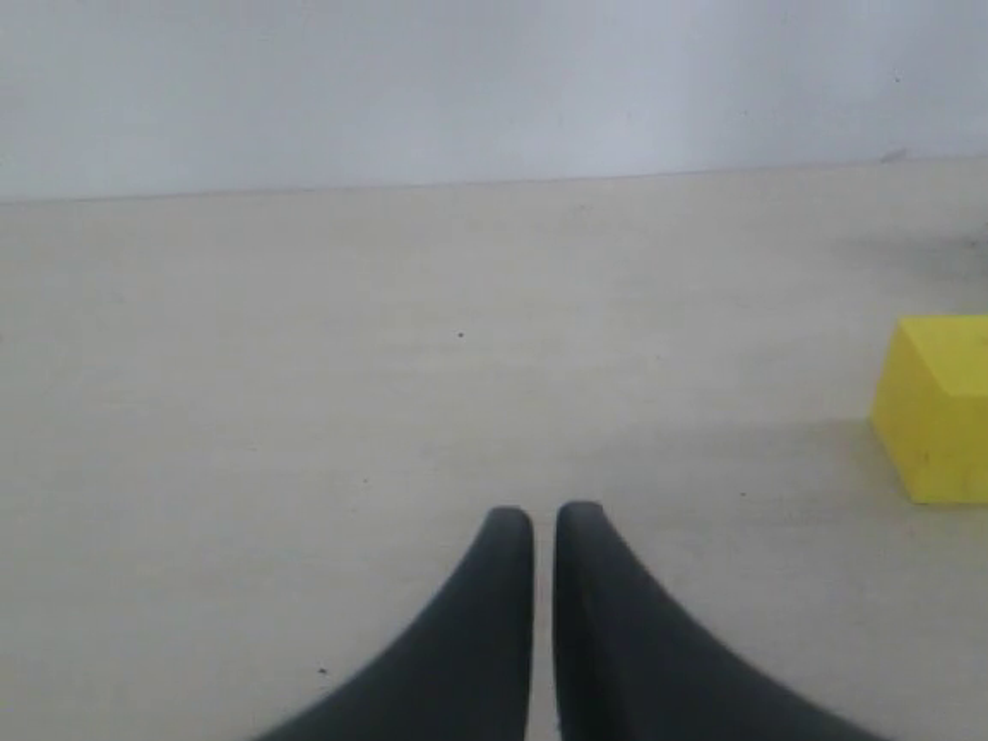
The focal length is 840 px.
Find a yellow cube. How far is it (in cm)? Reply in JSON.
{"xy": [985, 413], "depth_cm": 34.5}
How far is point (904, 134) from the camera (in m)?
0.701
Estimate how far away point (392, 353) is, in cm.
47.5
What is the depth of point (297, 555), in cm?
34.9
